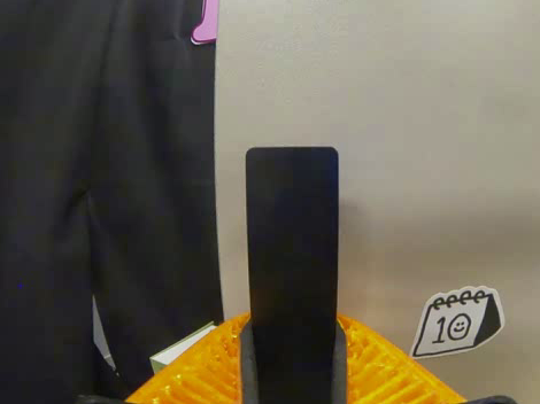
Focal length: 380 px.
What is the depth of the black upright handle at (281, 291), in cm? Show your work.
Physical size ≈ 3.3 cm
Endpoints: (249, 291), (337, 291)
Apparent size = 337 - 249 = 88 px
Distance = focal length × physical size / apparent size = 380 × 3.3 / 88 = 14.2 cm
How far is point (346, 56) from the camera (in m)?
0.175
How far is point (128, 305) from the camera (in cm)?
56.4
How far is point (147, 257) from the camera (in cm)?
58.7
